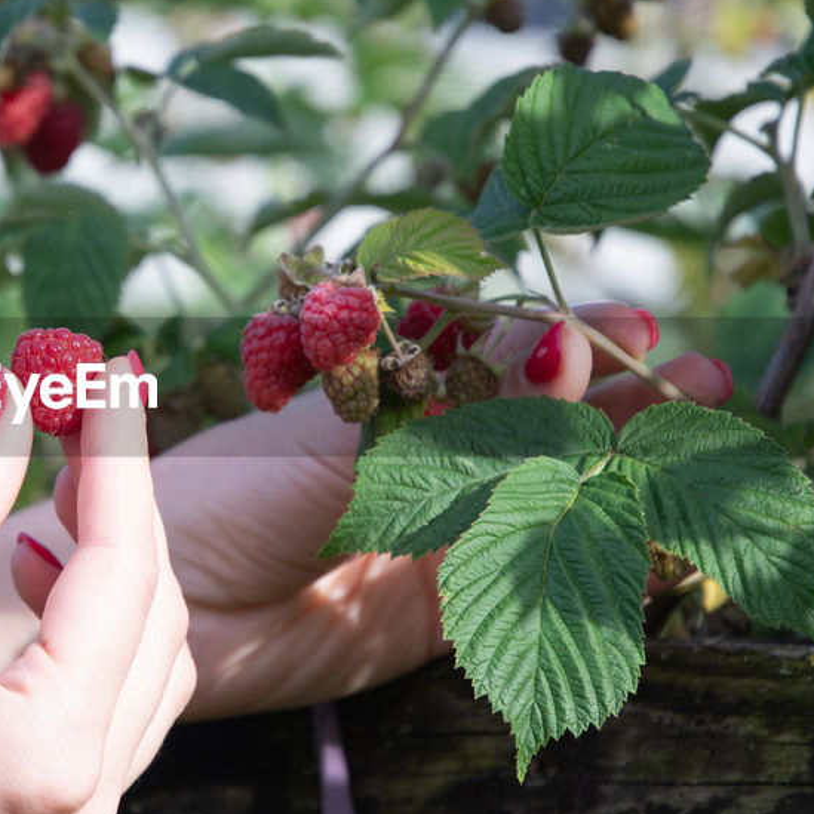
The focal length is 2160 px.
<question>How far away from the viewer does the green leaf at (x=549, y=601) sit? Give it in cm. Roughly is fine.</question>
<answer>61</answer>
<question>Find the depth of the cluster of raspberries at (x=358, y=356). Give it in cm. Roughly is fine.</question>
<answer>65</answer>
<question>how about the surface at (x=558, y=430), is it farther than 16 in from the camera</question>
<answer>yes</answer>
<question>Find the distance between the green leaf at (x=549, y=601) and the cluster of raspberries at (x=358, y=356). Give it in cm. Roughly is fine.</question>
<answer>9</answer>
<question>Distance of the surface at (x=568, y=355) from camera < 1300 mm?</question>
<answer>yes</answer>
